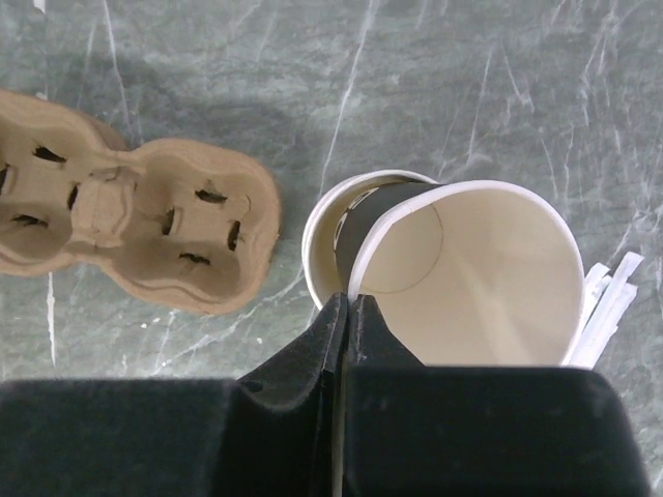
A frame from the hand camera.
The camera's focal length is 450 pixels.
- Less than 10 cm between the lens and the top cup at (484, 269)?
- No.
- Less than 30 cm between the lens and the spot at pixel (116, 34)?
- No.
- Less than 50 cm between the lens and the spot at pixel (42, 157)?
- Yes.
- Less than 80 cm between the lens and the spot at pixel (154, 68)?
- Yes.
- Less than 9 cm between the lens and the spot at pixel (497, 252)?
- No.
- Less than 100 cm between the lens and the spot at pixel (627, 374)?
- Yes.
